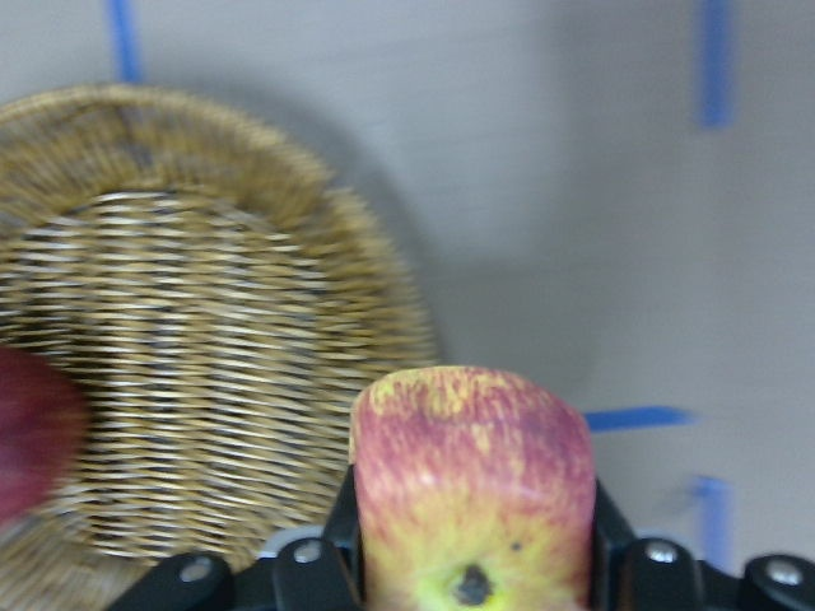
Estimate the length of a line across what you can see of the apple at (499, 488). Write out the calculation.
Real size ~ 5.4 cm
Endpoints: (355, 488), (595, 488)
Size in the image = 595 - 355 = 240 px
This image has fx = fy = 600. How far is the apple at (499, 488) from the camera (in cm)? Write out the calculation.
Distance from the camera = focal length * real size / size in the image = 600 * 5.4 / 240 = 13.5 cm
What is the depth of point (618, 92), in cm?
23.8
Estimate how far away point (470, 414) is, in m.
0.139
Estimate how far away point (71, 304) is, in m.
0.261
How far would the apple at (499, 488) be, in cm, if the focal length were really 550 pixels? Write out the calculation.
Distance from the camera = focal length * real size / size in the image = 550 * 5.4 / 240 = 12.4 cm
